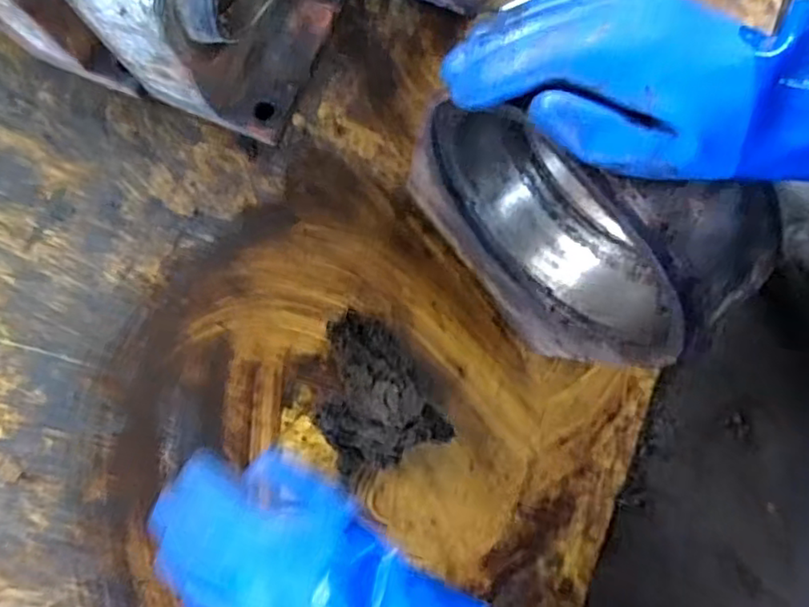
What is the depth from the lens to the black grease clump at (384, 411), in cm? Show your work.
Edge pixels: (330, 323), (401, 463)
True size across the view ≈ 14.2 cm
Size in the image = √((401 - 330)² + (463 - 323)²) = 157 px
Focal length ≈ 630 px
Distance = focal length · true size / size in the image = 630 · 14.2 / 157 = 57.0 cm
